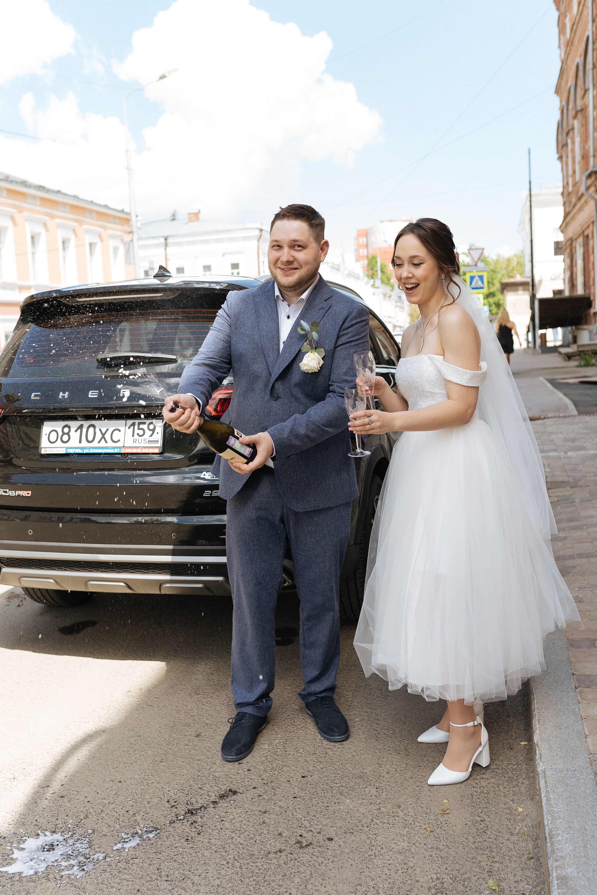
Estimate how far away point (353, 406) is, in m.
2.54
